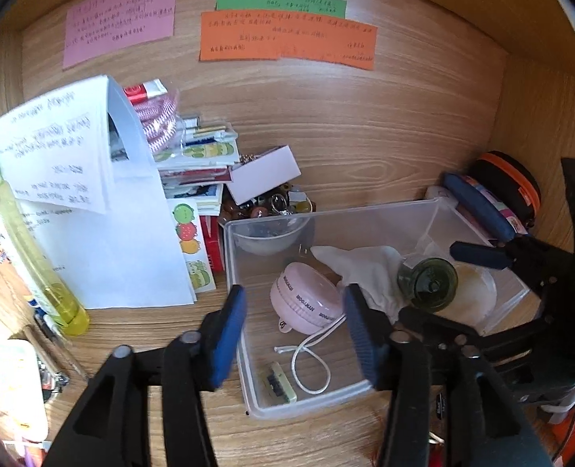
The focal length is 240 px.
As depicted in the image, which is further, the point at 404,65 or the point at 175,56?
the point at 404,65

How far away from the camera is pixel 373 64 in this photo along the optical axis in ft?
0.789

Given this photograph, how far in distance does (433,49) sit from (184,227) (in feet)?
1.297

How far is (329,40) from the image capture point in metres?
0.213

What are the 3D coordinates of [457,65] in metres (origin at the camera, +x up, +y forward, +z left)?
(0.268, 0.246, -0.269)

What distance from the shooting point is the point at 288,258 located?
0.859 feet

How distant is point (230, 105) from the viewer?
0.242 metres

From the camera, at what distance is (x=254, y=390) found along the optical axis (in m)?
0.106

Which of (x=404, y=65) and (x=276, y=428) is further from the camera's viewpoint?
(x=404, y=65)

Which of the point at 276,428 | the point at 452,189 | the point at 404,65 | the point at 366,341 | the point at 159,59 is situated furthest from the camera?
the point at 452,189

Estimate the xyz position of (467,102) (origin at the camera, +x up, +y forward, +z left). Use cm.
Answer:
(22.8, 29.3, -31.1)

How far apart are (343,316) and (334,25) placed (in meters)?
0.304

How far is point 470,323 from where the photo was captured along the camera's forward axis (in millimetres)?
153

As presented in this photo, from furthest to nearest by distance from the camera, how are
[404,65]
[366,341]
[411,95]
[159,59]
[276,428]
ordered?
[411,95] → [404,65] → [159,59] → [276,428] → [366,341]

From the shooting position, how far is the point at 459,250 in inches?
6.74

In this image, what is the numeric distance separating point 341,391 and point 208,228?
169mm

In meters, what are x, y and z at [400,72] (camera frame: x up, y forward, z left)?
(0.219, 0.252, -0.152)

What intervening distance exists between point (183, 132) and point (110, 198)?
0.124m

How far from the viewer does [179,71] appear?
20.1 centimetres

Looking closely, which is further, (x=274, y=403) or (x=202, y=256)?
(x=202, y=256)

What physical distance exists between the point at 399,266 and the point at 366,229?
0.225 ft

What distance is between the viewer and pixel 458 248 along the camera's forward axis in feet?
0.562

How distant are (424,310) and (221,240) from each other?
19.3 cm
